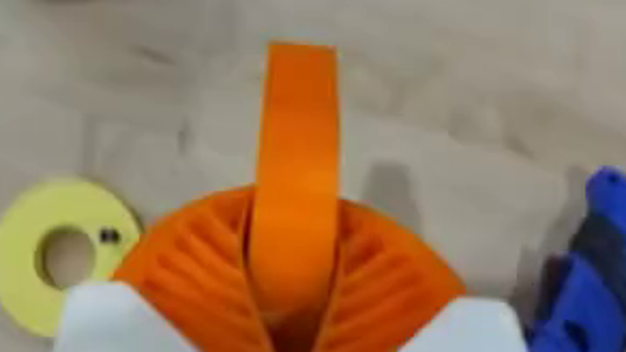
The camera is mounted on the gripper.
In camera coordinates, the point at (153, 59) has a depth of 18.9 in.
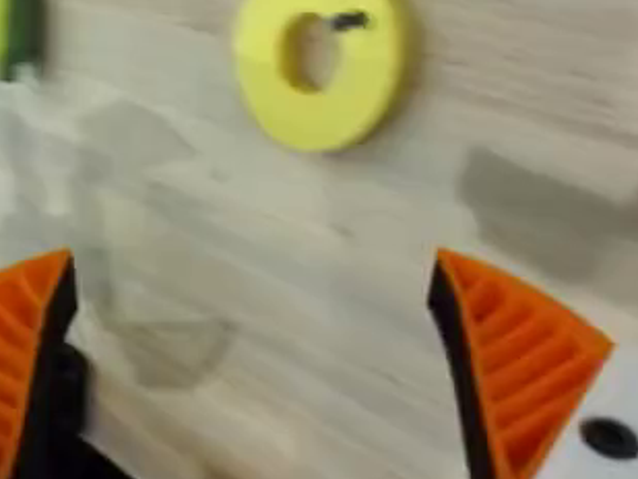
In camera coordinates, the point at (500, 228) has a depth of 12.9 in.
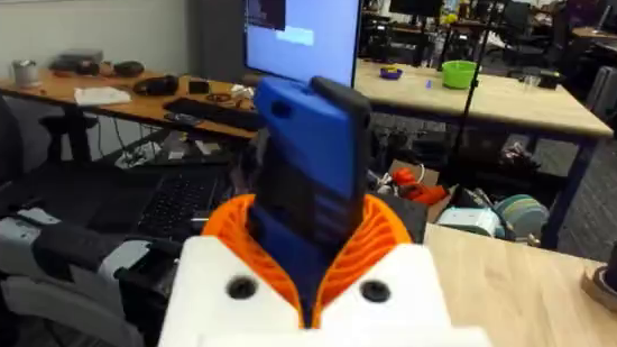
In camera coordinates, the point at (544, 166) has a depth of 134.4 in.
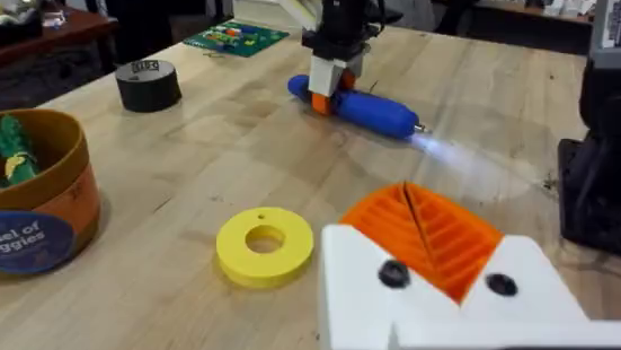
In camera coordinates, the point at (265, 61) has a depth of 30.5 in.
